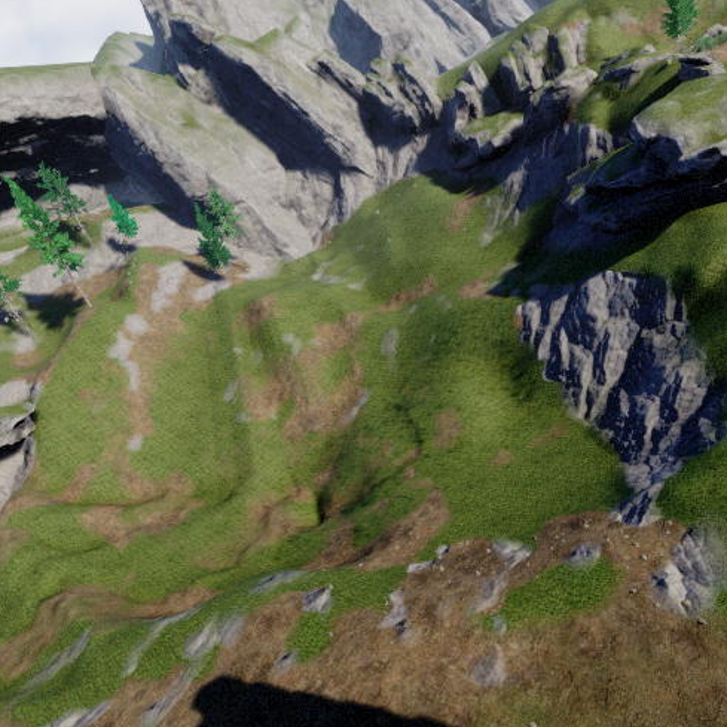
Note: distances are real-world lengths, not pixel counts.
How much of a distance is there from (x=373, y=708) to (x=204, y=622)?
1213 cm

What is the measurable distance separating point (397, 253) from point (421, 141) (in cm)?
2212

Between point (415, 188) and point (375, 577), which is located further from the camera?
point (415, 188)

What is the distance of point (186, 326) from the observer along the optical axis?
206 feet

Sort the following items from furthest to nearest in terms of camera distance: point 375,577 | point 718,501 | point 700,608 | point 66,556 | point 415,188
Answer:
point 415,188 > point 66,556 > point 375,577 > point 718,501 > point 700,608

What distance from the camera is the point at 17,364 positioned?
59946 mm

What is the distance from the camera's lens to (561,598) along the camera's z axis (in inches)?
768

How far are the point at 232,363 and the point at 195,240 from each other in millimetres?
29548

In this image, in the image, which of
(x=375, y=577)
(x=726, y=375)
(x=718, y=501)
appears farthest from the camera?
(x=726, y=375)

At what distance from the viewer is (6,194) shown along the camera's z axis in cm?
7517

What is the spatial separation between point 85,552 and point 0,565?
6.24 metres

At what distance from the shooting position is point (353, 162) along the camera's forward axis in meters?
77.1

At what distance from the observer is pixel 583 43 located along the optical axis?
6200 cm

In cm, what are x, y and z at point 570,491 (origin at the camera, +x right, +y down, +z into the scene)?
(1231, 770, 2801)

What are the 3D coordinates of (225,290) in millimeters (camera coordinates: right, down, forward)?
(-19069, -9768, 66290)

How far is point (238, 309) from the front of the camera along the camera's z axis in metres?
62.9

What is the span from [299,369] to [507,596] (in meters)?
36.7

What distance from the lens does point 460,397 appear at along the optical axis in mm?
40670

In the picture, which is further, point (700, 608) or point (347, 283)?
point (347, 283)

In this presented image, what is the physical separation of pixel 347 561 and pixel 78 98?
81957 millimetres

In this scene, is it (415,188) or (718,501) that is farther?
(415,188)

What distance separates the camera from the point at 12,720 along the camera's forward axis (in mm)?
23364

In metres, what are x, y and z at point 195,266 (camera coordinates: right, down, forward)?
(-24.73, -13.91, 71.03)
